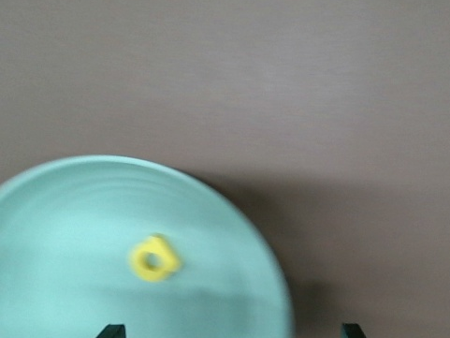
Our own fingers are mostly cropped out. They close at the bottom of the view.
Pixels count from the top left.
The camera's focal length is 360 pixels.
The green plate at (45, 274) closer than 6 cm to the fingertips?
nope

